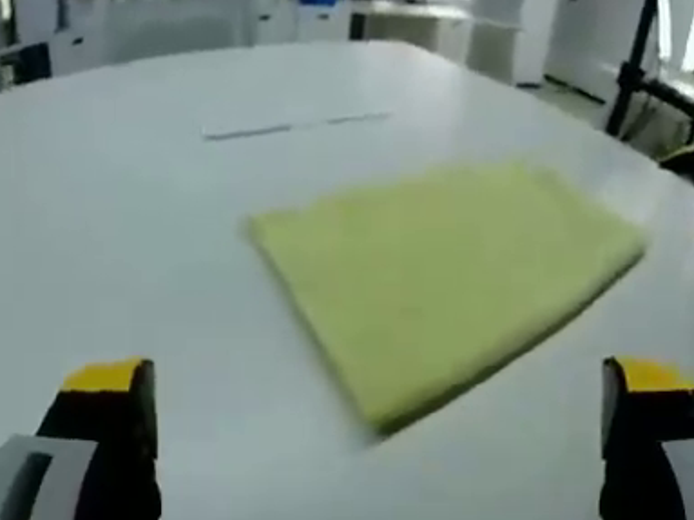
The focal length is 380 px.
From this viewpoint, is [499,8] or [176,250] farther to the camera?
[499,8]

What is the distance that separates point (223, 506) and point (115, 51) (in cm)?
108.8

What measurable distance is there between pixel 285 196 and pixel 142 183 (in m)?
0.162

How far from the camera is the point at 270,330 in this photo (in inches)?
9.83

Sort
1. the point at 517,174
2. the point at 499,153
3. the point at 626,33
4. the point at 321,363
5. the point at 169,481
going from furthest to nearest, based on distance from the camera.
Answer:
the point at 626,33 → the point at 499,153 → the point at 517,174 → the point at 321,363 → the point at 169,481

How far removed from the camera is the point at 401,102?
621 millimetres

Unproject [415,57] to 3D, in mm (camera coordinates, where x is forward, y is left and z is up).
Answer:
(957, -188, 563)

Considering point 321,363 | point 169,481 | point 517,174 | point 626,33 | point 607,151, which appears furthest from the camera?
point 626,33

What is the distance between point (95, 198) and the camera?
13.39 inches

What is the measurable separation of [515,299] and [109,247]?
34.0cm

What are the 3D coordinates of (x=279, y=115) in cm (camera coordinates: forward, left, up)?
(53.3, 10.1, 21.0)

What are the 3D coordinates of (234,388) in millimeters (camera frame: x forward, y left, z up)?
(214, 67, -77)

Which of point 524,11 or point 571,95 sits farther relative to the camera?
point 571,95

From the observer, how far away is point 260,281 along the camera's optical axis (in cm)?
28.2

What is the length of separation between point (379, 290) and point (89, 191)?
32.7cm

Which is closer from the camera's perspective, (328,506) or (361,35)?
(328,506)

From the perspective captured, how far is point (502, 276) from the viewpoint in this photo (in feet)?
0.987

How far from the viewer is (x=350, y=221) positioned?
0.339 m

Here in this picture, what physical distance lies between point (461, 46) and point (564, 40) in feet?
7.599

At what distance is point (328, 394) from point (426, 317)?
89 millimetres

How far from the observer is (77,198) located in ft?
1.105

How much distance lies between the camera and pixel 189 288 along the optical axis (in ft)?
0.883

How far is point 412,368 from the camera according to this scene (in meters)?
0.232
